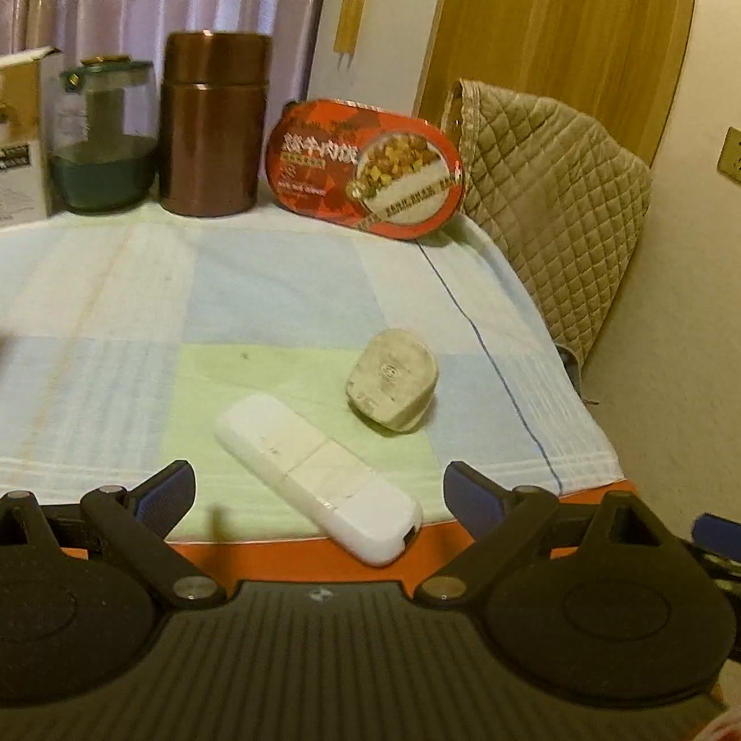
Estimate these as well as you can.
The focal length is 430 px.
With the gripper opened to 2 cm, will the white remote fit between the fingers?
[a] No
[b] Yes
[a]
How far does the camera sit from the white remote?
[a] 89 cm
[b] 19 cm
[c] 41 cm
[b]
